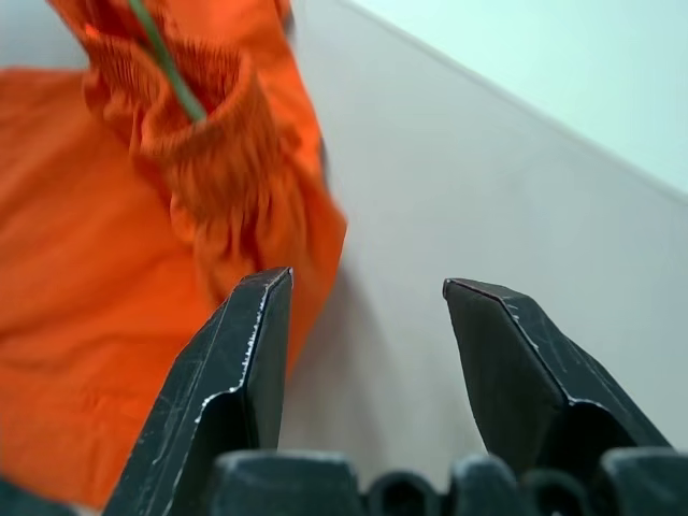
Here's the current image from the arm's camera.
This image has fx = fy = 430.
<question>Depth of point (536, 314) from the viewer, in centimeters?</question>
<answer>I'd estimate 7.1 cm.</answer>
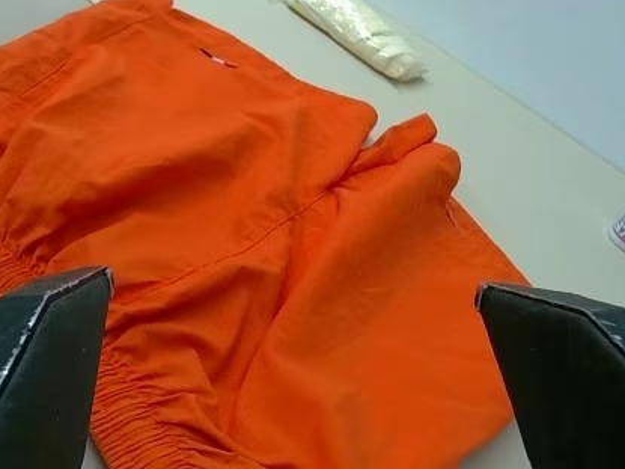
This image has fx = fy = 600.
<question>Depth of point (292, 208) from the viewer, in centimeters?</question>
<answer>I'd estimate 35.6 cm.</answer>
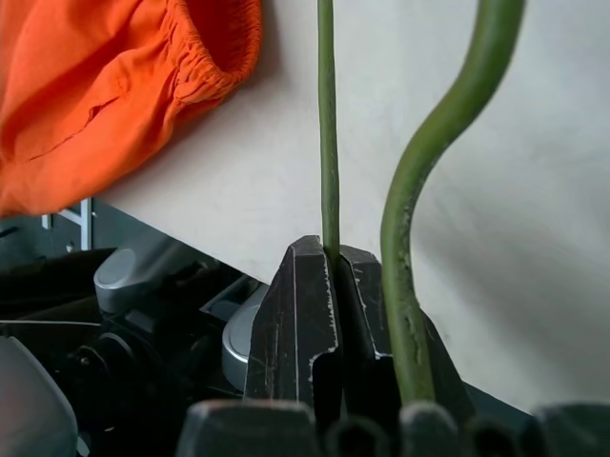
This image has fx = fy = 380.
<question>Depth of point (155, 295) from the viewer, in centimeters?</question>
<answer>I'd estimate 44.5 cm.</answer>
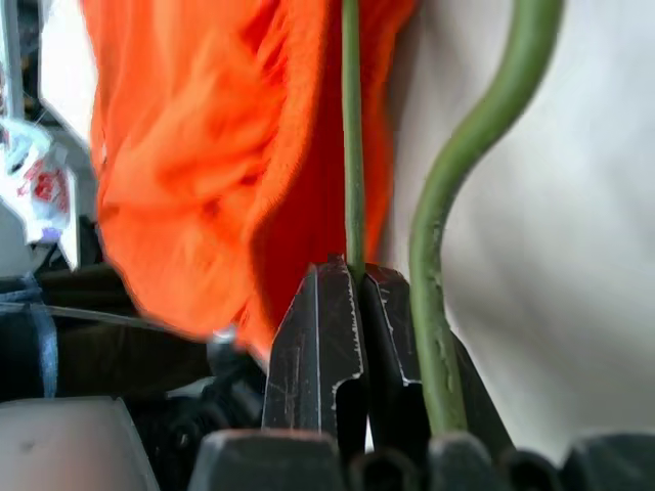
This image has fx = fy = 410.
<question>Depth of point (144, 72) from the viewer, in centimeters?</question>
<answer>I'd estimate 21.2 cm.</answer>
